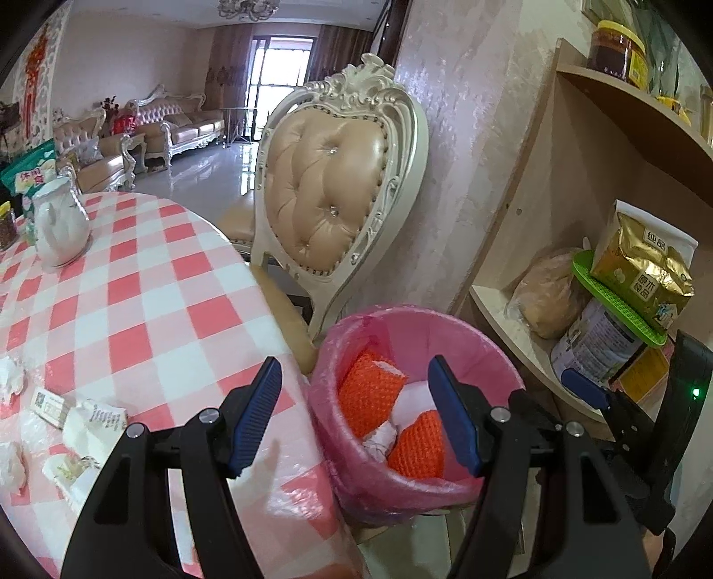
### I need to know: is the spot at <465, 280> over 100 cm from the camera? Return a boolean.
False

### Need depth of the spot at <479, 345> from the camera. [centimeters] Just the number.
33.5

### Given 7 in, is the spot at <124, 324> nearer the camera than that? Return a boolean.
False

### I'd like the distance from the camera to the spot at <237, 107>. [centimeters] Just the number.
402.4

